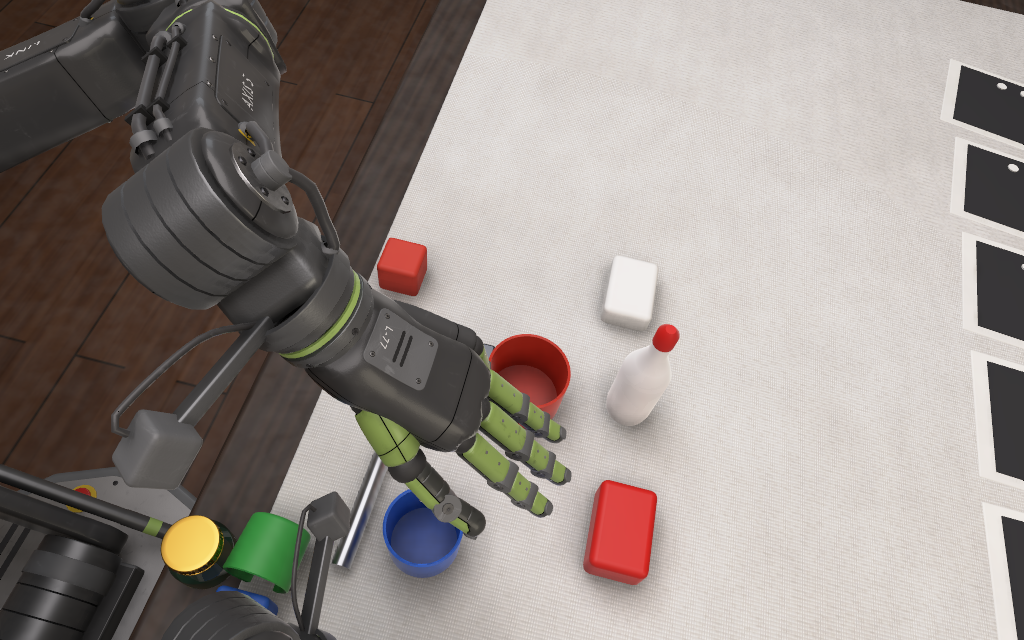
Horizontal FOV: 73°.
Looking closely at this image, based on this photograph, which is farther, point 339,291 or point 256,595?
point 256,595

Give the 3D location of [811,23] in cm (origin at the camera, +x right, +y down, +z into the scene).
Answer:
(53.4, -52.9, 123.3)

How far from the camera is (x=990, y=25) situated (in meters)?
1.285

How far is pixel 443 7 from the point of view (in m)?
1.162

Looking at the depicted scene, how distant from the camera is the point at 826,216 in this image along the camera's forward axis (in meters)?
0.989

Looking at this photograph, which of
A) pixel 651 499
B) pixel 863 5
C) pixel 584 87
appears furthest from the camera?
pixel 863 5

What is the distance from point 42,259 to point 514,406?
5.597ft

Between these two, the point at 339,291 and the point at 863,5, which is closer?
the point at 339,291

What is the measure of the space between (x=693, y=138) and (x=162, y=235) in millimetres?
900

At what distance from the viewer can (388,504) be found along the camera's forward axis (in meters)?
0.714

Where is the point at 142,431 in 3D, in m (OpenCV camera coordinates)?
(-0.148, 0.045, 0.277)

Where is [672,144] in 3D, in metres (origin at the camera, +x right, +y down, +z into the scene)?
(0.241, -0.263, 1.035)

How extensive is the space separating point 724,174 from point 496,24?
0.455 meters

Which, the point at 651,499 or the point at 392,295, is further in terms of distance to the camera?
the point at 392,295

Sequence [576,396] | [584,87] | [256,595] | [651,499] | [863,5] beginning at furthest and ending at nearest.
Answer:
1. [863,5]
2. [584,87]
3. [576,396]
4. [651,499]
5. [256,595]

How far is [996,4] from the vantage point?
1334 millimetres

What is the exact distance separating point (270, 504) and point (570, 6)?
3.086 ft

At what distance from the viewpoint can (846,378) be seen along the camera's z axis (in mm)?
849

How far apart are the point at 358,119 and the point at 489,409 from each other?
1805 mm

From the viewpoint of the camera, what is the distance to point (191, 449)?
286mm

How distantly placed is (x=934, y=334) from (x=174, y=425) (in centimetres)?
92.1

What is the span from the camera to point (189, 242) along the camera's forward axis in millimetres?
289

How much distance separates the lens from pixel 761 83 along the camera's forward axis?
1131mm
